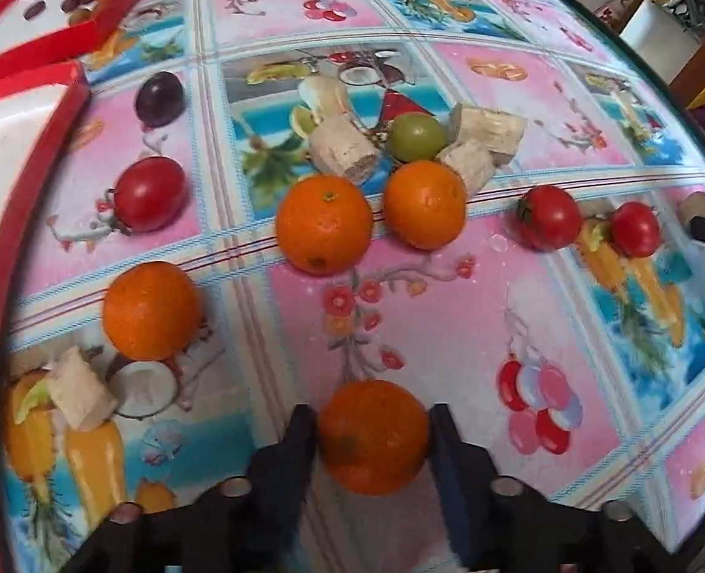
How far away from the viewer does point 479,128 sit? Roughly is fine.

17 centimeters

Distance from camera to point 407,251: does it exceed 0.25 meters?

no

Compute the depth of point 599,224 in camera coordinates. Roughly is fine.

19 centimeters

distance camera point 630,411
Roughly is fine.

14 centimeters

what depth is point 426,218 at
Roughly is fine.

14 centimeters

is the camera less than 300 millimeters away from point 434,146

yes

